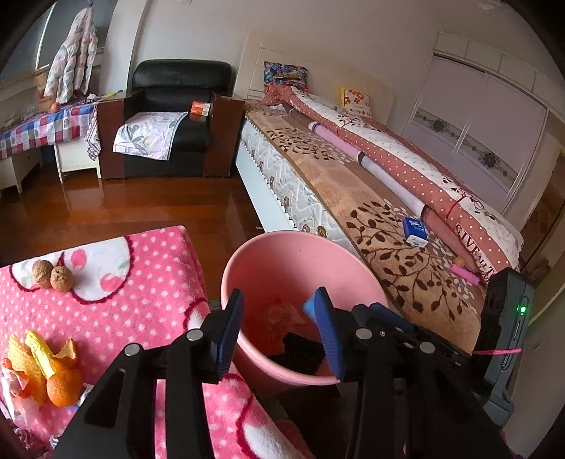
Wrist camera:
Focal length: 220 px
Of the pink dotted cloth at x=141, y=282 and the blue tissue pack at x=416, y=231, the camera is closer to the pink dotted cloth.
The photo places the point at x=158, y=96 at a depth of 1.14 m.
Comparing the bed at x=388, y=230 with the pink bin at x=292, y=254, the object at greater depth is the bed.
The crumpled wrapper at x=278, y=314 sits 0.40 m from the camera.
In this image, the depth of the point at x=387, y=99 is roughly 1.91 m.
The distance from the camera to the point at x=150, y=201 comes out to 1.07 m.
